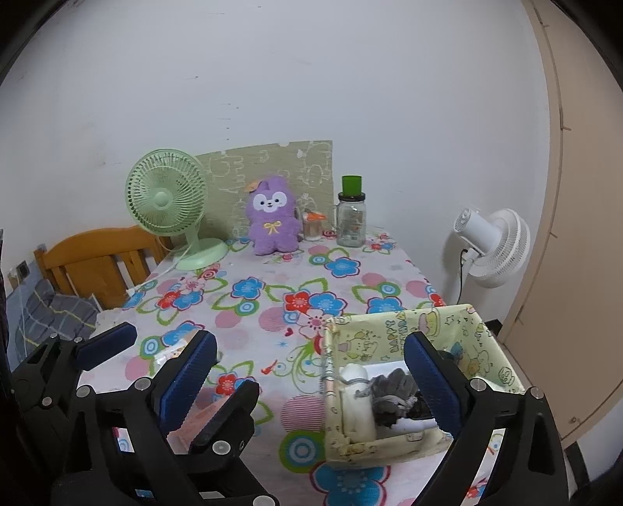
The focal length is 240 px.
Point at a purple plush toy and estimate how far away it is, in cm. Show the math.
Location: (275, 229)
Opposite edges: (248, 218), (294, 212)
Size in pixels = sqrt((294 - 248)^2 + (218 - 212)^2) = 46 px
Actual size: about 12.7 cm
Depth = focal length * actual size / size in pixels = 240 * 12.7 / 46 = 66.3 cm
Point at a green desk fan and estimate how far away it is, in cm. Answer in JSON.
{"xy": [165, 185], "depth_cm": 44.5}
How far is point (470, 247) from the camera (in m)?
0.678
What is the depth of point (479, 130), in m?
0.606
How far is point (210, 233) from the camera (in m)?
0.752
